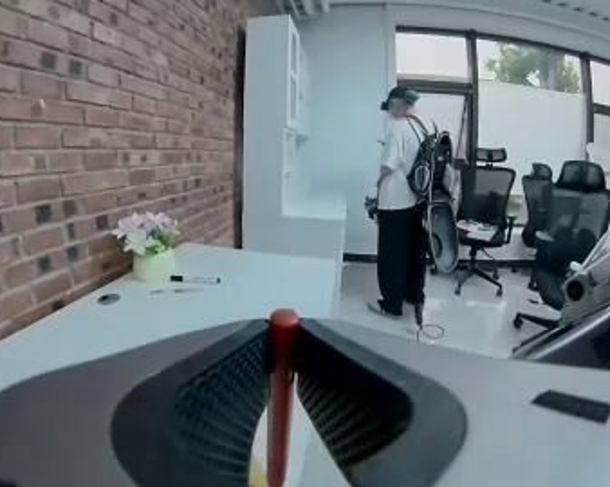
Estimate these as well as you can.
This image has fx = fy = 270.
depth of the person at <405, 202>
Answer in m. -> I'd say 1.684 metres.
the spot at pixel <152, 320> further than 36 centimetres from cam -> yes
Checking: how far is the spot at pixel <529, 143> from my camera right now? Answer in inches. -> It's 96.0 inches away.
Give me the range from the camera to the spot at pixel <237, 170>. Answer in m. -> Around 1.533 metres.
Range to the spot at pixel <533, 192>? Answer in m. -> Its depth is about 2.137 metres.
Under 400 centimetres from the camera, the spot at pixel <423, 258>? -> yes
